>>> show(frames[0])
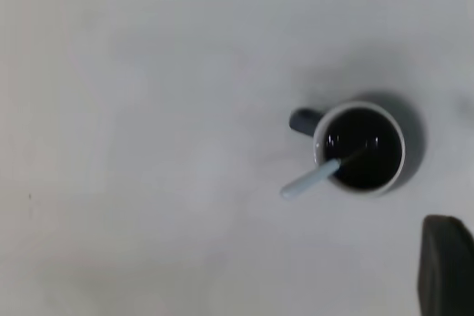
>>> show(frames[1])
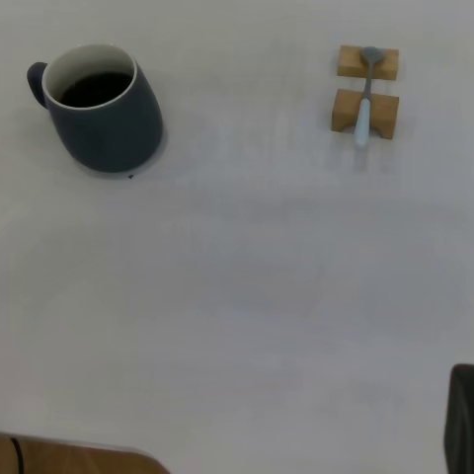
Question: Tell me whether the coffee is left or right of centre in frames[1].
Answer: Left

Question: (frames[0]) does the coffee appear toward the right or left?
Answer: Right

